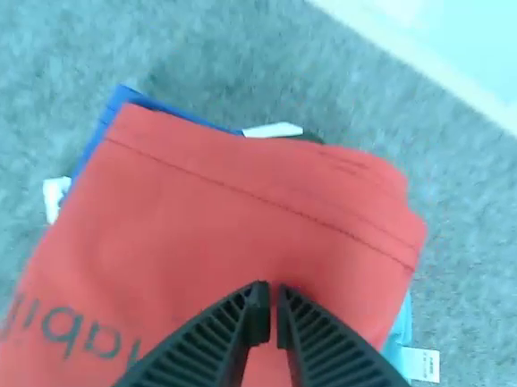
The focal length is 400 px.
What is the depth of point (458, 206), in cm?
25.5
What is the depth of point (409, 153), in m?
0.255
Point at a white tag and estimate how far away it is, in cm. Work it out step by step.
Pixel: (420, 361)
Edge pixels: (403, 362), (439, 367)
Size in the image = sqrt((439 - 403)^2 + (367 - 362)^2) = 36 px
Actual size: about 1.7 cm
Depth = focal length * actual size / size in the image = 400 * 1.7 / 36 = 18.9 cm
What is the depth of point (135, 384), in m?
0.082
